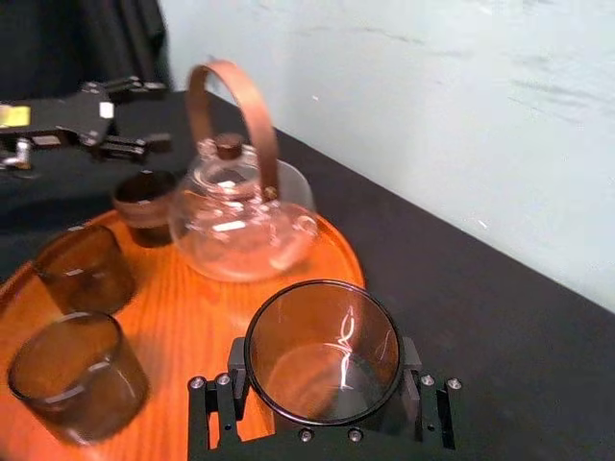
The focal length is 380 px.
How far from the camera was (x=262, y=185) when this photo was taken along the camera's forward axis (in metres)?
0.301

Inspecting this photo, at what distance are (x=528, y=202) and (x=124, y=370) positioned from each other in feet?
1.205

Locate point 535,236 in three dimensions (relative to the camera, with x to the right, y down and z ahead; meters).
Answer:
(0.219, 0.000, 0.364)

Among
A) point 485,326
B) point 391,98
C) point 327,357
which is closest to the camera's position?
point 327,357

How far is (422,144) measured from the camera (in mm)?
432

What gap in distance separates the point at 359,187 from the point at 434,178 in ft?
0.330

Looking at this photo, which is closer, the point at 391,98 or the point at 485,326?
the point at 485,326

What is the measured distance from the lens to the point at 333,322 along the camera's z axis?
0.667 ft

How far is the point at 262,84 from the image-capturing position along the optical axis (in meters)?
0.656

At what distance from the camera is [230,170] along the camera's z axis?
334mm

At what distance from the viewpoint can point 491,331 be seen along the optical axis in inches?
12.25

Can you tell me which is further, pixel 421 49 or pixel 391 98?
pixel 391 98

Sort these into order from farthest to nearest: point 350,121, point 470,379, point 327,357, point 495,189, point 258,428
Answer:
point 350,121 → point 495,189 → point 470,379 → point 258,428 → point 327,357

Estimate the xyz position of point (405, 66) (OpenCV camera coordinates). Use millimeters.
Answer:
(104, -185, 409)

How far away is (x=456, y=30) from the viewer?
1.145ft

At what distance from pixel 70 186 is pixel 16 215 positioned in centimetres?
7.6

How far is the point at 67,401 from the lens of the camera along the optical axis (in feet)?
0.699

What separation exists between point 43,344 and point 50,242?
4.53 inches

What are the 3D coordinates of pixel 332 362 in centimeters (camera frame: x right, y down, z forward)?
(1.2, 6.9, 20.5)

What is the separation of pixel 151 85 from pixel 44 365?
0.945ft

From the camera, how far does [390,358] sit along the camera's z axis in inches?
6.91

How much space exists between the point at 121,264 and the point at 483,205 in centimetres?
36.0

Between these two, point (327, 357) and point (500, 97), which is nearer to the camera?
point (327, 357)
